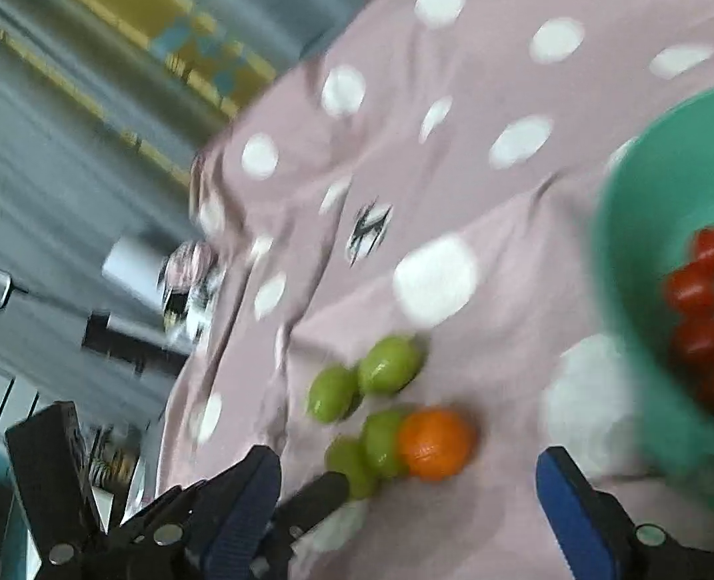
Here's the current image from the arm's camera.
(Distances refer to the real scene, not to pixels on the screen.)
### What is the Euclidean distance between the spot at (505,351) and the spot at (197,461)? Answer in a sentence.
I'd say 41.7 centimeters.

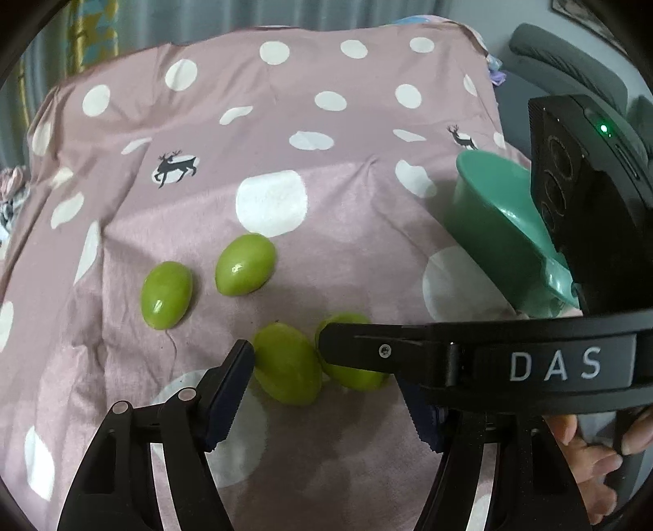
### What is the Euclidean distance between the spot at (198,79) and the spot at (491,122)? Answer in a sentence.
I'd say 72.0 centimeters.

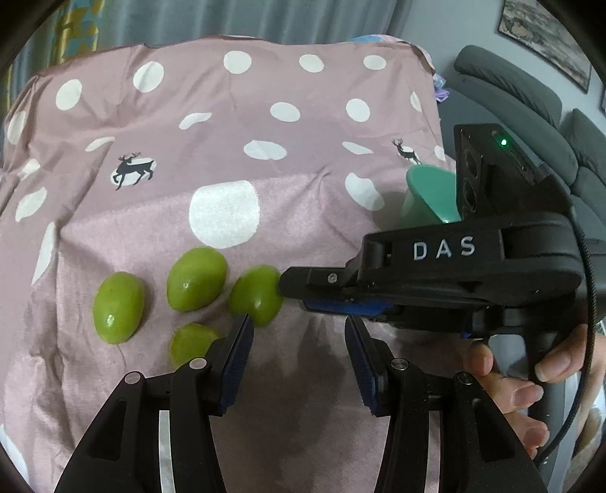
### What is the Euclidean distance between the spot at (358,185) and the spot at (421,440)? Answer in a sentence.
I'd say 29.7 centimeters.

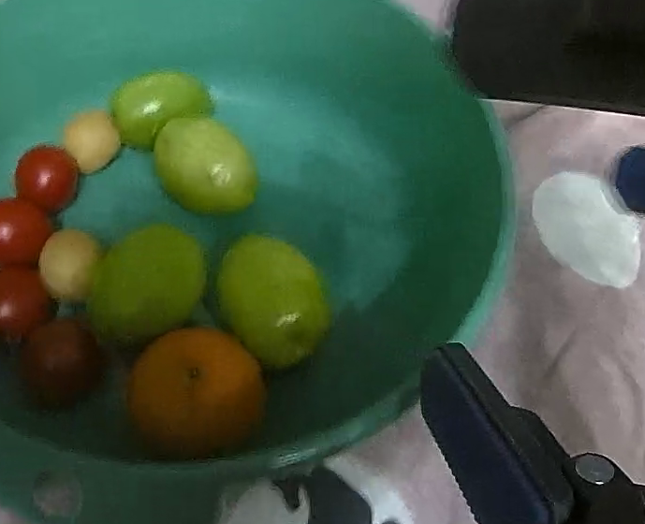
### What is the Euclidean distance between the spot at (130,179) and the spot at (576,330)? Answer in a sentence.
I'd say 20.8 centimeters.

